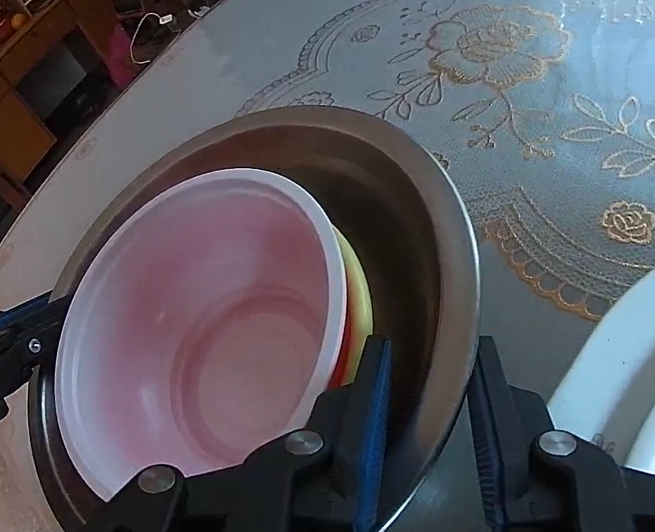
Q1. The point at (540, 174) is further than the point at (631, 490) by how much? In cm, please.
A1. roughly 12.2 cm

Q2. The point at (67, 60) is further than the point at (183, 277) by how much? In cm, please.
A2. roughly 232.4 cm

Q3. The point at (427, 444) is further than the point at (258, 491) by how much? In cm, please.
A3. roughly 2.6 cm

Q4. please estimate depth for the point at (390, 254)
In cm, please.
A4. roughly 14.3 cm

